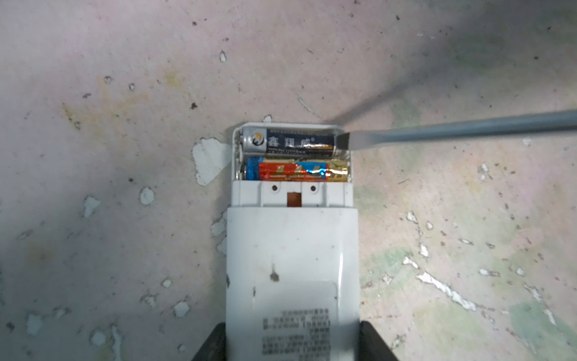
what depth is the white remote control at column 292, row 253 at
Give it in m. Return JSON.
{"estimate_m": 0.086}
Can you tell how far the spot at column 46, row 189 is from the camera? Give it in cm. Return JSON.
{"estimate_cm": 9.9}
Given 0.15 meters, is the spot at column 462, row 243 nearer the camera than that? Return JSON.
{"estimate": true}
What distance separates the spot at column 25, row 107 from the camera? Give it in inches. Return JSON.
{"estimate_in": 4.1}
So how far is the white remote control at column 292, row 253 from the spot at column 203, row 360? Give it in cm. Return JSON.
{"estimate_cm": 4.3}
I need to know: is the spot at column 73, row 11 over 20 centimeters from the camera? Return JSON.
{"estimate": false}
